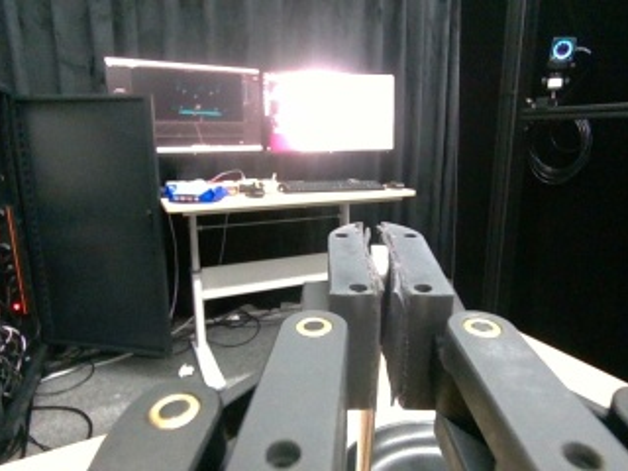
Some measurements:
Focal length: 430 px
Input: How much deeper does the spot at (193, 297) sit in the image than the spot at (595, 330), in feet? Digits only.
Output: 1.5
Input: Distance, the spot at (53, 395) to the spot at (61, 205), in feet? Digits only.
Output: 2.3
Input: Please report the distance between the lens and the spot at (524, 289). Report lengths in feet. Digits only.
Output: 5.4
